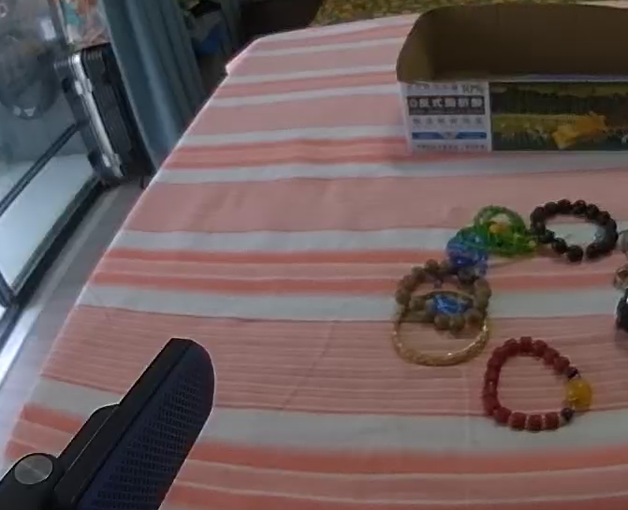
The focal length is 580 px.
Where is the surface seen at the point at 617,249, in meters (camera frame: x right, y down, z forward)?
(0.238, 0.000, 0.412)

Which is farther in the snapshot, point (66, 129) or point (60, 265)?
point (66, 129)

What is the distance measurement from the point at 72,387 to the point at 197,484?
14.8cm

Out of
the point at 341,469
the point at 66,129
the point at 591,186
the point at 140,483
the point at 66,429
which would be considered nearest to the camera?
the point at 140,483

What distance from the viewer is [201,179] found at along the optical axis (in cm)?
63.5

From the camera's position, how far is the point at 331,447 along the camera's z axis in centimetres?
34.2

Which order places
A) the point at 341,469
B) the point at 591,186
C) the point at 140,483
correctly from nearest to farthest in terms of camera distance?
the point at 140,483 < the point at 341,469 < the point at 591,186

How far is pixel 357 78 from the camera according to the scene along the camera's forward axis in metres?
0.768

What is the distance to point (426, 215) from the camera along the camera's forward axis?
50.3cm

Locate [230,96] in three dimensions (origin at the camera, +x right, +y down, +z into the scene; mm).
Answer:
(-125, -222, 806)

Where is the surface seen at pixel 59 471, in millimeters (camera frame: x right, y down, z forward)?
(-41, 34, 79)

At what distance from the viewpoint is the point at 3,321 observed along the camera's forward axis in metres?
1.719

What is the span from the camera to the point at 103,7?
5.911 feet

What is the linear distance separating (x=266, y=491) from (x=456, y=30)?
0.586 m

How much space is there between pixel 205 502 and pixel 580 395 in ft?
0.776

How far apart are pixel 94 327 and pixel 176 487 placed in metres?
0.187

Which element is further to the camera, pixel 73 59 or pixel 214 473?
pixel 73 59

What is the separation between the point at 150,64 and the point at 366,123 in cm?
157.4

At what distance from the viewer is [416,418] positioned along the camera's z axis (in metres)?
0.344

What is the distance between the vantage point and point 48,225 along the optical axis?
2.085 m

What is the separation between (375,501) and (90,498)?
0.260 m

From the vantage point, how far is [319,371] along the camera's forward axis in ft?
1.288

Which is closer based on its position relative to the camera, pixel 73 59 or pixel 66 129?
pixel 73 59
